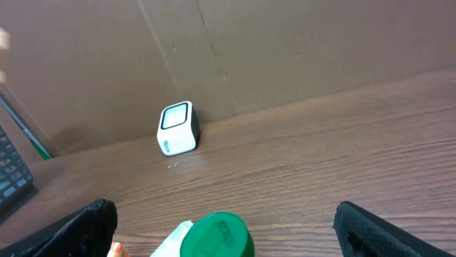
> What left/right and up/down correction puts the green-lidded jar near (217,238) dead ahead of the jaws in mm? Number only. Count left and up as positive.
+8, -106
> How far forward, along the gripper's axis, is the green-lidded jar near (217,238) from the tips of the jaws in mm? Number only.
76
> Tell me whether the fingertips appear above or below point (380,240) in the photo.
above
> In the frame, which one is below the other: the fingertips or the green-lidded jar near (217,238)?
the green-lidded jar near (217,238)
